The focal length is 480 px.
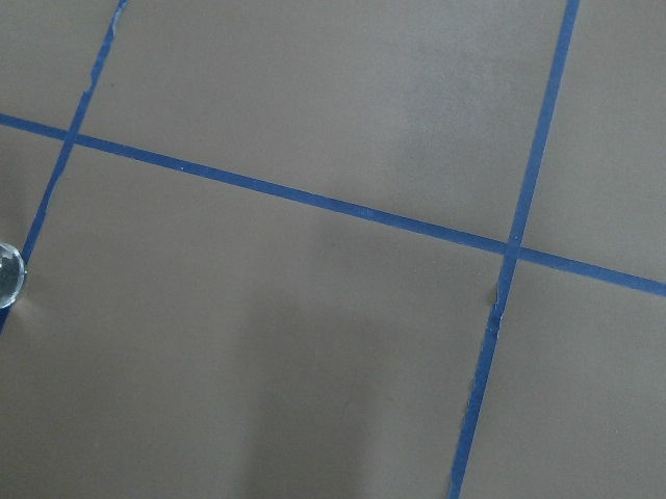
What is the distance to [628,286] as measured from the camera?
0.375 meters

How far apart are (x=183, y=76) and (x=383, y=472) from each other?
0.380m

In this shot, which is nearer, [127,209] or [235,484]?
[235,484]

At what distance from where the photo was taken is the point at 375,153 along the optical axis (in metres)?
0.412

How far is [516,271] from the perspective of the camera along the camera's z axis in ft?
1.261

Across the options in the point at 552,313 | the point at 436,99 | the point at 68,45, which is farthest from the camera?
the point at 68,45

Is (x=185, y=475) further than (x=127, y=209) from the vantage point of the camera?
No

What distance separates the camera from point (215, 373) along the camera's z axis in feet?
1.292

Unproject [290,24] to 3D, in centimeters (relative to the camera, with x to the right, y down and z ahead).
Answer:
(-4.0, -20.4, 43.9)

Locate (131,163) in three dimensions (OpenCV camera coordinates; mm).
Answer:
(-182, -76, 431)

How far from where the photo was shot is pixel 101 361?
40.4 centimetres

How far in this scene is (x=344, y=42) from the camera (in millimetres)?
431

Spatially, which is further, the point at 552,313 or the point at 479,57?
the point at 479,57

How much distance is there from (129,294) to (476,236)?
0.969 ft

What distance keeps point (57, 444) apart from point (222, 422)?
0.140 metres

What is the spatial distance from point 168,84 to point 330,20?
15.9cm

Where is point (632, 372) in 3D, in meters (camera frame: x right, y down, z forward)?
(0.226, 0.095, 0.365)

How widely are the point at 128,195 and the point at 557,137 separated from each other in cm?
37.1

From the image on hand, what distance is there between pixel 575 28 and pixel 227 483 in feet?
1.567

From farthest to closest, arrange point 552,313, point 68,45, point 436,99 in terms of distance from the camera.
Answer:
point 68,45
point 436,99
point 552,313

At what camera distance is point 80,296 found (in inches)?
16.36

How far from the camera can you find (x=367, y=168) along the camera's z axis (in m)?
0.410

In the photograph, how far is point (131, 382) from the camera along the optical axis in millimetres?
399
